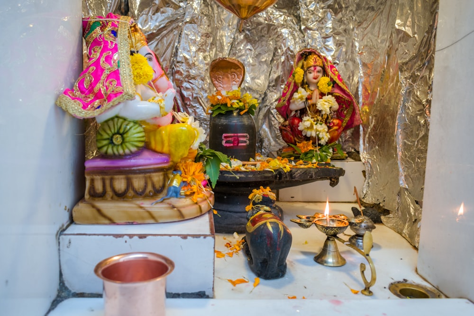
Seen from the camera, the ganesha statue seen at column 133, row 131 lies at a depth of 1.02 m.
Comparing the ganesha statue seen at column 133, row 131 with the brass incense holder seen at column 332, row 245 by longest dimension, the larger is the ganesha statue.
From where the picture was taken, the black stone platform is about 1.39 m away.
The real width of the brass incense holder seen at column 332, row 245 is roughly 0.13 m.
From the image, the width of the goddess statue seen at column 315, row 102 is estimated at 0.23 m.
